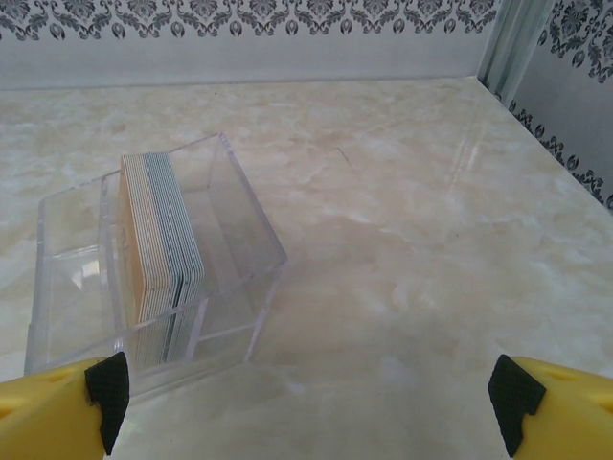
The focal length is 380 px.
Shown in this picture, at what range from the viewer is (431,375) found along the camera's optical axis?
0.182 metres

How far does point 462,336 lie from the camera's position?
0.645ft

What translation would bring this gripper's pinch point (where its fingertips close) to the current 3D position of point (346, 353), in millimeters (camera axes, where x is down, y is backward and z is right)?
(24, -95, 19)

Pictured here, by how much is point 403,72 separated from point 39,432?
1.576 ft

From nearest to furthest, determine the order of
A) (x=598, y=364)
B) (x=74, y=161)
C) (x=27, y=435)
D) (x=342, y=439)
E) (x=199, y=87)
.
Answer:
(x=27, y=435) < (x=342, y=439) < (x=598, y=364) < (x=74, y=161) < (x=199, y=87)

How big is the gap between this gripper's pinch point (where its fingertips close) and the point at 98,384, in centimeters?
4.8

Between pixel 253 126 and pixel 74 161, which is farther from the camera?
pixel 253 126

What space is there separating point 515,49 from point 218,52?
0.337 m

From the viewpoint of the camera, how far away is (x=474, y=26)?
0.430 m

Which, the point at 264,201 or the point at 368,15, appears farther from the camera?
the point at 368,15

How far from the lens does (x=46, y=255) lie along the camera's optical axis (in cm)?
22.7

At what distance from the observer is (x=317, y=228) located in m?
0.249

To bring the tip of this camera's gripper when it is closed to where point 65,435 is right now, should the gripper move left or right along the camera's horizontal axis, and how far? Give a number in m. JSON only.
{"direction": "left", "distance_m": 0.047}

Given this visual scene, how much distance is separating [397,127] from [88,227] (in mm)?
264

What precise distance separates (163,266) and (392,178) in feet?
0.664

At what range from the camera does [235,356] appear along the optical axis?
0.185 metres

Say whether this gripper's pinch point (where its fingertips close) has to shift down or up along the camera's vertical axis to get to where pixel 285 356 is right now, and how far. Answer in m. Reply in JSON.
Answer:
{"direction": "down", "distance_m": 0.025}

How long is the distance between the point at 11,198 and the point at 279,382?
9.15 inches

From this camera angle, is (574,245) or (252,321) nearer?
(252,321)

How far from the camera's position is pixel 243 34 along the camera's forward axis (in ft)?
1.323

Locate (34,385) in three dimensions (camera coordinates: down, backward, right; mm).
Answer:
(31, -75, -55)

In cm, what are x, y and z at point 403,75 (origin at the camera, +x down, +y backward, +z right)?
(-19.3, -45.5, 11.8)

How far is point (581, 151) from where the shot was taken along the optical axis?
0.361m

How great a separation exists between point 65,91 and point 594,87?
0.511m

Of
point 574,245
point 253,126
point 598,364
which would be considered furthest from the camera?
point 253,126

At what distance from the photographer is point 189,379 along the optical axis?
17.7 cm

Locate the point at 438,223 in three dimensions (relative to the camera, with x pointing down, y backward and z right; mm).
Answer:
(-7, -257, 90)
